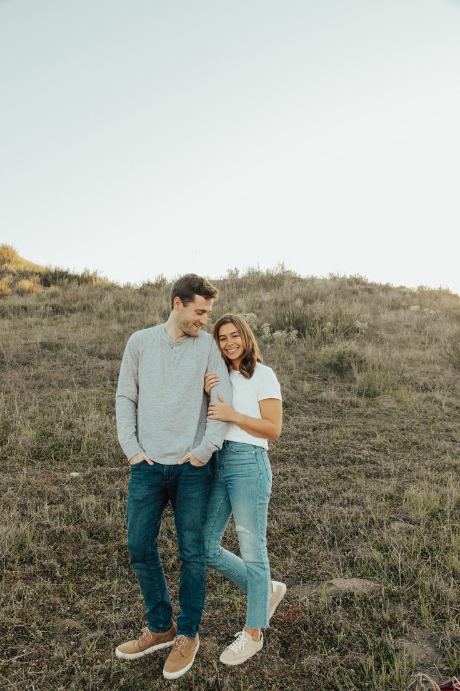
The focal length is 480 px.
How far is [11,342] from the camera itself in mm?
9164

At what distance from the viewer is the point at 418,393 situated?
8.26 m

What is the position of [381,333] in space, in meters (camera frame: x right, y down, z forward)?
(3.55, -0.27, 11.34)

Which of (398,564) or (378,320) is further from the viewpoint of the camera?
(378,320)

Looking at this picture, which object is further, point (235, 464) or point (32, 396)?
point (32, 396)

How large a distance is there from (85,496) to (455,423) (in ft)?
17.3

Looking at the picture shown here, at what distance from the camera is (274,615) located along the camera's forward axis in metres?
3.33

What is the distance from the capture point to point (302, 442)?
6.37 metres

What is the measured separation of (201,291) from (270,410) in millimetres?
811

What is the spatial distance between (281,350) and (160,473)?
7.43m

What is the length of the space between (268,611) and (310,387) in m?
5.79

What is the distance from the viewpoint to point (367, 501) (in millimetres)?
4746

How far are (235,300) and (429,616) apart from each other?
11252 mm

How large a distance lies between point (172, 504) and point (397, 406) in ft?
18.9

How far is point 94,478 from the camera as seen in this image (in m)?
5.21

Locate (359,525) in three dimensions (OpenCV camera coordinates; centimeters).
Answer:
(118, 163, 439)

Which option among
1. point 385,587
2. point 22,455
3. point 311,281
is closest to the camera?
point 385,587

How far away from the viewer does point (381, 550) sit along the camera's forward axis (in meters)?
3.97

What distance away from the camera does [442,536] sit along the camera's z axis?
4035 mm

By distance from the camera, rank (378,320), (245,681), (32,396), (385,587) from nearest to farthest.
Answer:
(245,681), (385,587), (32,396), (378,320)

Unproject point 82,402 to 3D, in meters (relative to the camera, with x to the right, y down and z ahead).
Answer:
(-2.15, 0.83, 7.05)

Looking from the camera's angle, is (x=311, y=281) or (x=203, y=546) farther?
(x=311, y=281)

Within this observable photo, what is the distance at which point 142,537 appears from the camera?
271 centimetres
